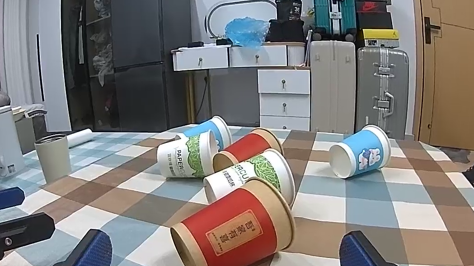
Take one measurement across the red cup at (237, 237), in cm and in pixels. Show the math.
True span ≈ 6.1 cm
Edges: (216, 200), (252, 263)
Span in the image = √((252 - 216)² + (263 - 200)²) = 73 px
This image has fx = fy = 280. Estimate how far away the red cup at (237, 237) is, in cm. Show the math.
Distance from the camera = focal length × true span / span in the image = 280 × 6.1 / 73 = 23.4 cm
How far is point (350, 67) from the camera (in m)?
1.55
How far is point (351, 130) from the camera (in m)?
1.65
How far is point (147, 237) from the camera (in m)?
0.29
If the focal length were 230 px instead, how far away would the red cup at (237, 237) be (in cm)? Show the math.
Distance from the camera = focal length × true span / span in the image = 230 × 6.1 / 73 = 19.2 cm
